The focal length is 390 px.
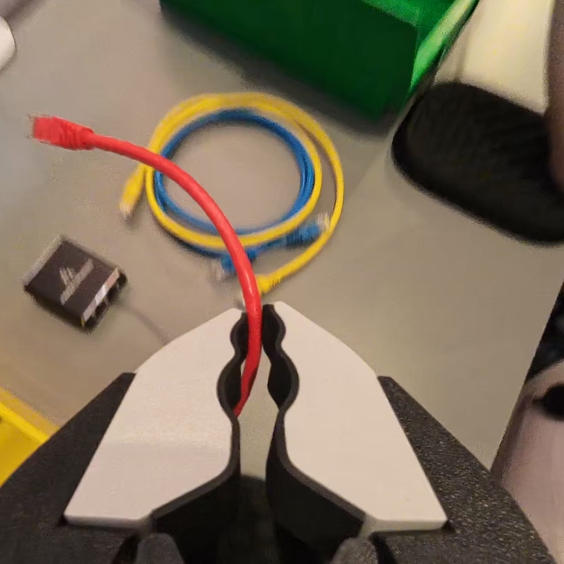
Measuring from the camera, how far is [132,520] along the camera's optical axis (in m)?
0.056

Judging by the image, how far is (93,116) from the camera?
0.380 meters

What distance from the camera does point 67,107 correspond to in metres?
0.381

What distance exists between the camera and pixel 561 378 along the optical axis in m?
0.379

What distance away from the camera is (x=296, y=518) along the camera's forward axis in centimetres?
6.6

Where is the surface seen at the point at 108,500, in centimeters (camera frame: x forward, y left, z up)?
(5.9, 3.0, -3.7)

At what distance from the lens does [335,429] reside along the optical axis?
77 millimetres

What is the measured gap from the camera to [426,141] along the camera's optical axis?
1.234 ft

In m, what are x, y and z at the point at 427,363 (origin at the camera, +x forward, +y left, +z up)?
(0.313, -0.118, -0.069)

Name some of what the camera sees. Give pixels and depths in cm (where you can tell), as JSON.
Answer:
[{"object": "red ethernet cord", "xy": [200, 191]}, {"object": "small black switch", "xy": [74, 281], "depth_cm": 29.2}, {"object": "grey table", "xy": [424, 325], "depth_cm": 32.6}]

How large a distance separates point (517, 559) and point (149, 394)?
74 millimetres

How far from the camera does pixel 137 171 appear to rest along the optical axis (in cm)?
34.9
